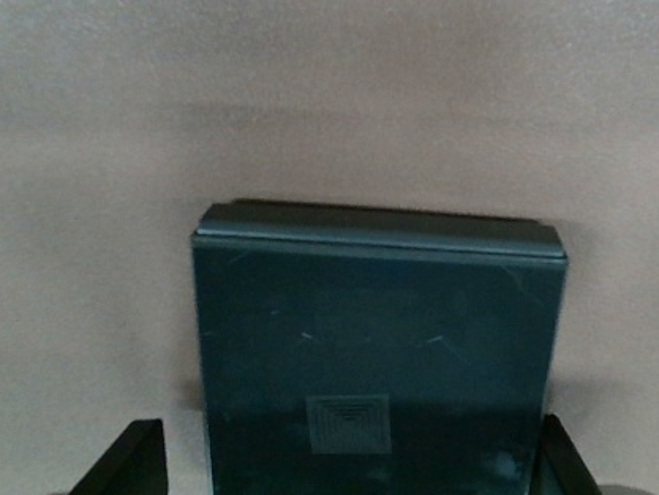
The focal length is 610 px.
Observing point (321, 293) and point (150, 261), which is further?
point (150, 261)

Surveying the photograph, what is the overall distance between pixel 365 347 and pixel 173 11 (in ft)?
0.24

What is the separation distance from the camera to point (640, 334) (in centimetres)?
12.8

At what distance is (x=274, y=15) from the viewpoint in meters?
0.11

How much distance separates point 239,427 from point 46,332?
0.05 metres

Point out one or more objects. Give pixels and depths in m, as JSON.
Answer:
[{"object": "black phone", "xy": [381, 378], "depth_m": 0.122}]

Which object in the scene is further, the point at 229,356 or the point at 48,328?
the point at 48,328

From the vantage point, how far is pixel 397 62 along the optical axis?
112mm

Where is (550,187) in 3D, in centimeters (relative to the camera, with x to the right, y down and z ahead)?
(4.4, -1.2, 11.8)

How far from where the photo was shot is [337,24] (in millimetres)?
111

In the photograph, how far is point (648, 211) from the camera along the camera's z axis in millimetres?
117

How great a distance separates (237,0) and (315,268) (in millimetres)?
51

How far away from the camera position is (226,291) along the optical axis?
0.12 m

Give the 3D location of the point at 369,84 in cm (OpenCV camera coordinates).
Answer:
(0.8, -3.1, 11.5)

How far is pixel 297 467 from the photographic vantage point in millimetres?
134

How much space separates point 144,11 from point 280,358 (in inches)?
2.79

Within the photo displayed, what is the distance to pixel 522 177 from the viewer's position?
0.387ft
